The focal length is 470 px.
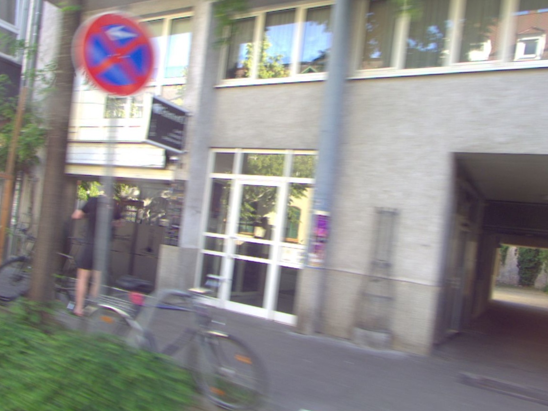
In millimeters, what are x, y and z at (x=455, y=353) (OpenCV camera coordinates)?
(2860, 2247, 7423)

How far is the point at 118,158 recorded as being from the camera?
393 inches

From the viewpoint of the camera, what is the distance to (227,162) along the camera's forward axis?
995 cm

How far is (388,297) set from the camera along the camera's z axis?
23.7 ft

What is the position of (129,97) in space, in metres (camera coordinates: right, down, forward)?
(-1.09, -0.78, 3.58)

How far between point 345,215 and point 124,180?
15.4 ft

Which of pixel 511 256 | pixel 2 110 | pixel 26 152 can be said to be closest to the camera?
pixel 26 152

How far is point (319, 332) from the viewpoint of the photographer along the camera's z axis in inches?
301

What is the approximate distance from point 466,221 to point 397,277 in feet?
7.16

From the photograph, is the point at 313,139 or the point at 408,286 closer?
the point at 408,286

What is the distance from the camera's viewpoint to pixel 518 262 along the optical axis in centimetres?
4667

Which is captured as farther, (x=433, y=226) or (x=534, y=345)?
(x=534, y=345)

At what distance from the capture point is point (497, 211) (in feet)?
37.0

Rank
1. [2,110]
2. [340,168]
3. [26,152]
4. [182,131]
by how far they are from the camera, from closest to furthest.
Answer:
1. [340,168]
2. [182,131]
3. [26,152]
4. [2,110]

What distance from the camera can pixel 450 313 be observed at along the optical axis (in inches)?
322

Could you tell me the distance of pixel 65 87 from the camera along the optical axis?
14.6 feet

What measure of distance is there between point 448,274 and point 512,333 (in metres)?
4.37

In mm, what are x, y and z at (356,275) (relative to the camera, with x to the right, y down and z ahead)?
(1306, 1061, 7477)

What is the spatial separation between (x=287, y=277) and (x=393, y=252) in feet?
19.3

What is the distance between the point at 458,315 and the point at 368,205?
10.1 feet

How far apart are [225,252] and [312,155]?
3.20 m

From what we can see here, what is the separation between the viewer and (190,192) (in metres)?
8.79

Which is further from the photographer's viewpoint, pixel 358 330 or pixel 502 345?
pixel 502 345
